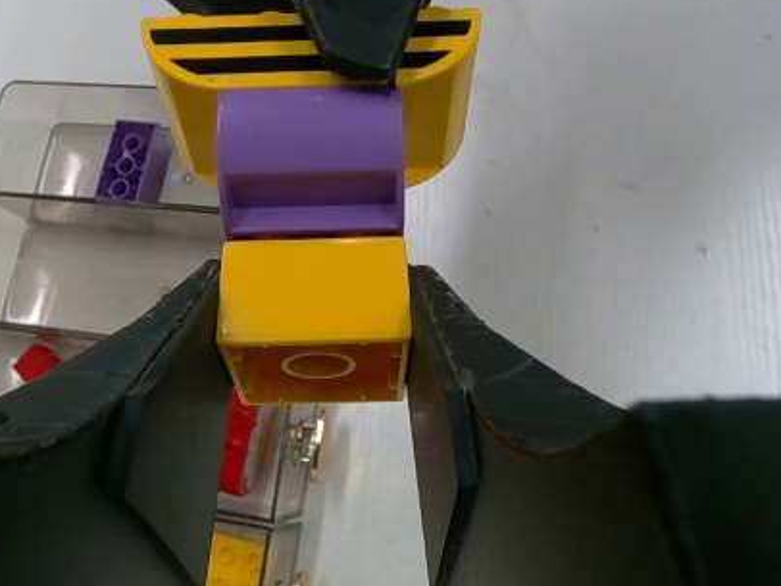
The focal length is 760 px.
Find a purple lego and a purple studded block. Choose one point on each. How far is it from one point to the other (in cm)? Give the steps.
Purple lego: at (137, 158), depth ≈ 50.0 cm
Purple studded block: at (308, 156), depth ≈ 12.0 cm
Difference across the image ≈ 13.4 cm
Depth difference = 50.0 − 12.0 = 38.0 cm
Straight-line distance = √(difference across the image² + depth difference²) = √(13.4² + 38.0²) = 40.3 cm
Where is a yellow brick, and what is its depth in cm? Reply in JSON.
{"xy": [312, 325], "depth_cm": 12.0}
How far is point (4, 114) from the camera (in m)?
0.488
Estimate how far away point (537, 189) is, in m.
0.464
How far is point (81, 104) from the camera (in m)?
0.525
